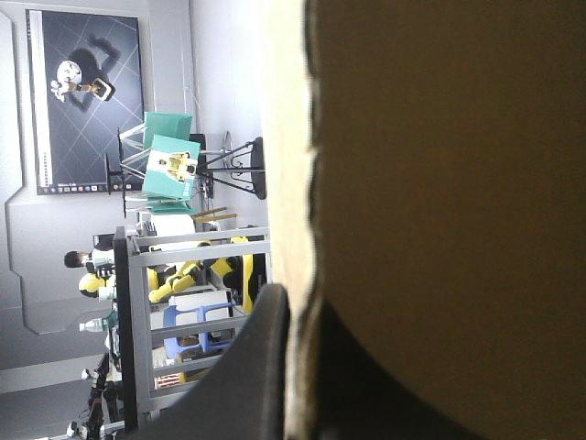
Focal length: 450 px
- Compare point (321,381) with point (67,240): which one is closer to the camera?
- It's point (321,381).
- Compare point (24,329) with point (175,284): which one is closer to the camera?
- It's point (175,284).
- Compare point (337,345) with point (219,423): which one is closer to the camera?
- It's point (219,423).
